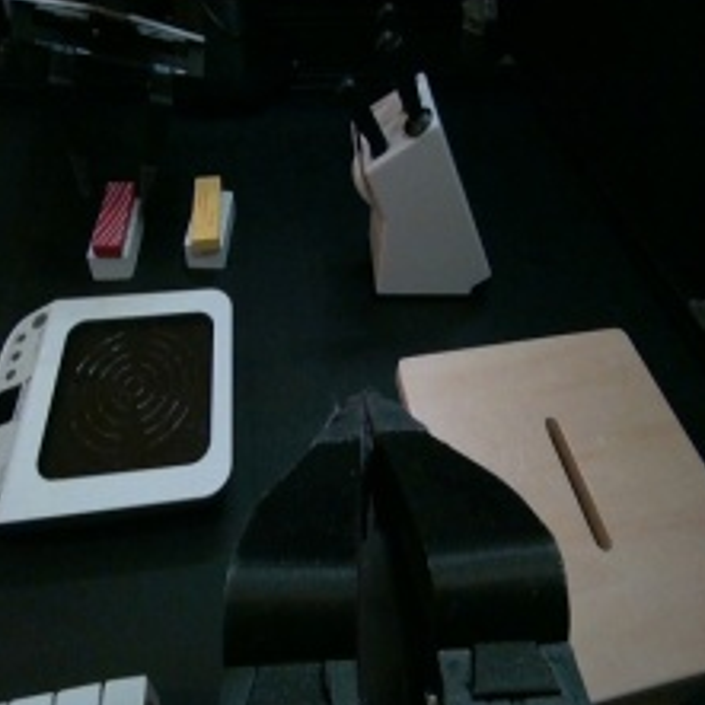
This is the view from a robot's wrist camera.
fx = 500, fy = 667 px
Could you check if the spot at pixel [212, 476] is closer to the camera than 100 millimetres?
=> no
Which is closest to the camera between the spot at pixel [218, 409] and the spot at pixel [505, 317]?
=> spot at pixel [218, 409]
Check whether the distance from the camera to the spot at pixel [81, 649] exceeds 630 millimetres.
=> no
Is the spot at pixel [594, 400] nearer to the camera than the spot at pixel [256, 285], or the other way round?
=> spot at pixel [594, 400]
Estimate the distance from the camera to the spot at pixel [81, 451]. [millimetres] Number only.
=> 309
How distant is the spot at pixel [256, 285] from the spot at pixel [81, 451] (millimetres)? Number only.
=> 177
